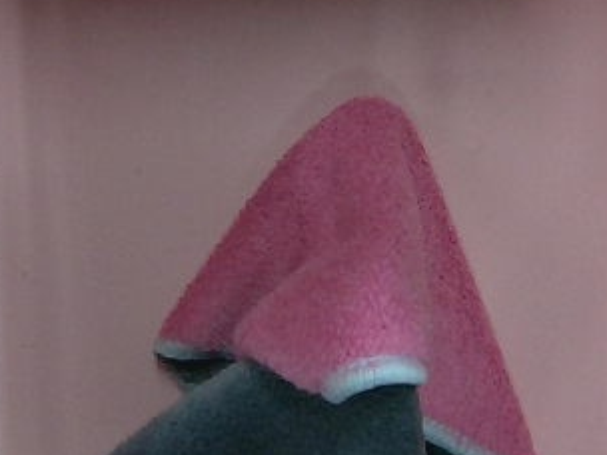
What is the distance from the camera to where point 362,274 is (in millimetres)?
235

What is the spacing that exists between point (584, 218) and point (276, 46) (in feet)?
0.376

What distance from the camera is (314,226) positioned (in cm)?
27.2

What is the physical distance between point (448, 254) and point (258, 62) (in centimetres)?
8.6

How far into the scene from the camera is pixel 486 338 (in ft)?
0.969

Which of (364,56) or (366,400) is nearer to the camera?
(366,400)

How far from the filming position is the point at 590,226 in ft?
0.993

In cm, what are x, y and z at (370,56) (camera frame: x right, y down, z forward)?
(2.2, -5.5, 29.3)

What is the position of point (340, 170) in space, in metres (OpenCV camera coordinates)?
(0.011, -0.017, 0.268)

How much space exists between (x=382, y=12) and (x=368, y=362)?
0.121m

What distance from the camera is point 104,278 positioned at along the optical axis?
30.5 centimetres

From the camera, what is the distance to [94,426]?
0.314 meters

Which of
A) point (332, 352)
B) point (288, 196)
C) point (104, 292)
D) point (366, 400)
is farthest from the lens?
point (104, 292)

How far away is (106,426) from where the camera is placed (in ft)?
1.031

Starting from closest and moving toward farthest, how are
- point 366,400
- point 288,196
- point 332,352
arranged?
point 332,352 < point 366,400 < point 288,196

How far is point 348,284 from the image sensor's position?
9.21 inches

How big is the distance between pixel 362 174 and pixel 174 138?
69 millimetres

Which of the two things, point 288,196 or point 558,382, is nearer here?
point 288,196

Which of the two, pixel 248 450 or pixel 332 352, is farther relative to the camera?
pixel 248 450

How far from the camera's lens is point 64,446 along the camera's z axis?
1.034 feet

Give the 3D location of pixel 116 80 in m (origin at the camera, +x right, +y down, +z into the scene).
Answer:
(-0.060, -0.047, 0.293)

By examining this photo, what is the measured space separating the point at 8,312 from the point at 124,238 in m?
0.045

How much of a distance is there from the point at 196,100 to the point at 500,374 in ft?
0.424
